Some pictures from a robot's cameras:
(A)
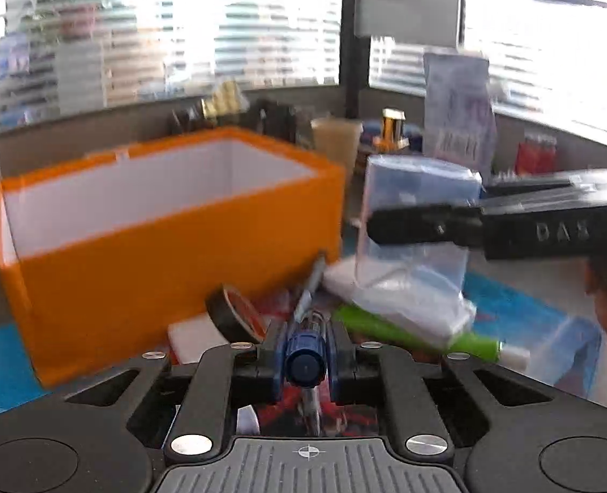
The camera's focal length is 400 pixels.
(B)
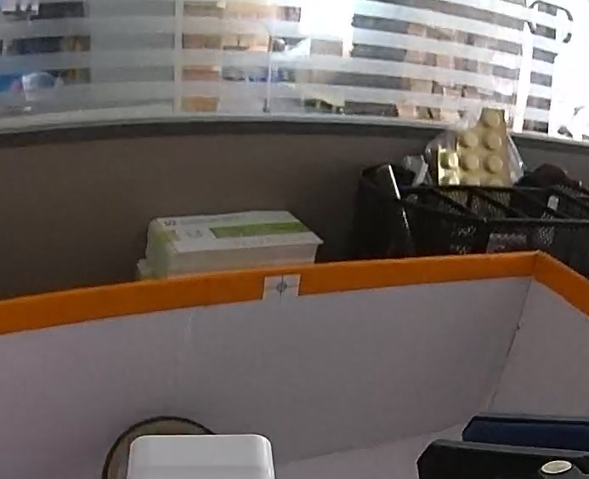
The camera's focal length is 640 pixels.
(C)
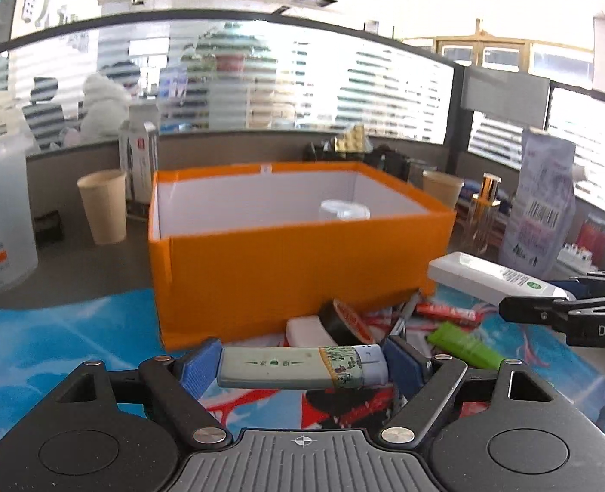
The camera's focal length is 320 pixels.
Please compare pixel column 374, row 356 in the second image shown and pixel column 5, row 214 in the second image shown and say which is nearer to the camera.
pixel column 374, row 356 in the second image shown

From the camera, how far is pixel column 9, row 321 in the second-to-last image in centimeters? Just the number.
20.5

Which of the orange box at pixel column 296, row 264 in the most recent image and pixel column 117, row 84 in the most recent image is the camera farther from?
pixel column 117, row 84 in the most recent image

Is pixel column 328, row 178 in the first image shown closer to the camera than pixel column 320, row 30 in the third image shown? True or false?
true

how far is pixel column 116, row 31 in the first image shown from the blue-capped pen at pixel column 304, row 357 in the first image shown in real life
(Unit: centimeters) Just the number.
55.3

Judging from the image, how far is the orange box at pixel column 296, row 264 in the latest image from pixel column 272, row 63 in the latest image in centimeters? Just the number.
42.1

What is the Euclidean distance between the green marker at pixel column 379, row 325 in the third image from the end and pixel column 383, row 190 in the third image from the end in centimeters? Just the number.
13.9

